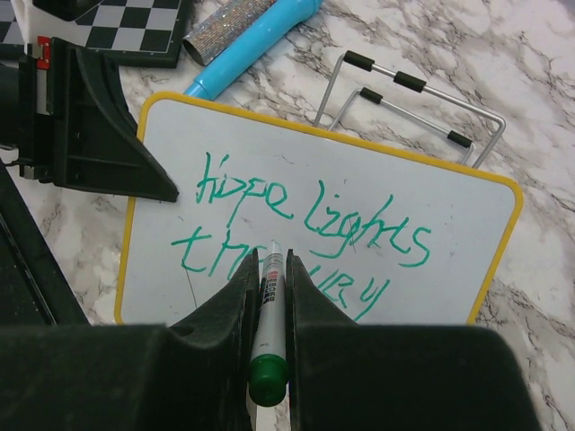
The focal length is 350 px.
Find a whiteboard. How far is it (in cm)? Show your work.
Position in the image: (398, 233)
Opposite edges: (128, 205), (499, 256)
Size in the image = sqrt((499 - 128)**2 + (256 - 205)**2) = 374 px
True size ~ 30.0 cm
Depth = focal length * true size / size in the image = 350 * 30.0 / 374 = 28.1 cm
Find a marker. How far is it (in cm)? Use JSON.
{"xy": [268, 365], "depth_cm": 8.4}
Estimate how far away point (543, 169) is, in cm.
39.2
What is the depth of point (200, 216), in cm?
28.0
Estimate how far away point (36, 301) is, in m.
0.360
